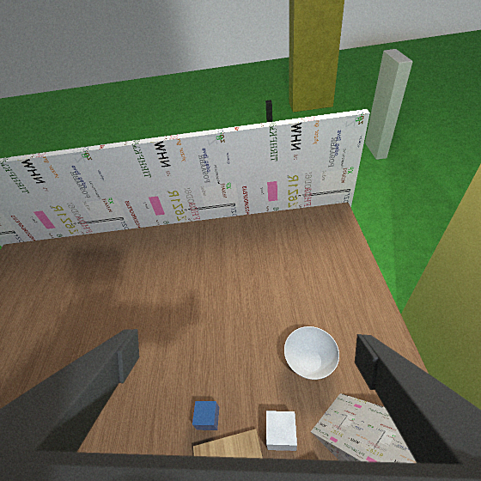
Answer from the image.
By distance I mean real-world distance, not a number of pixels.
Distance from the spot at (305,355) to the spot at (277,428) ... 15.1 cm
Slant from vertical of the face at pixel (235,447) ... 90 degrees
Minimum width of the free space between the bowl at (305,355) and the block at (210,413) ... 14.0 cm
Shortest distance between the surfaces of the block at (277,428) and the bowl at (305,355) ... 5.7 cm
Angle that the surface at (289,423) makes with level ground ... 0 degrees
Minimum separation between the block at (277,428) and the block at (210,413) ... 8.6 cm
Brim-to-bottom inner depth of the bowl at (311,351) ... 4.1 cm
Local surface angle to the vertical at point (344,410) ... 37 degrees
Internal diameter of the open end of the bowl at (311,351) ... 9.5 cm
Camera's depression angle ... 47 degrees
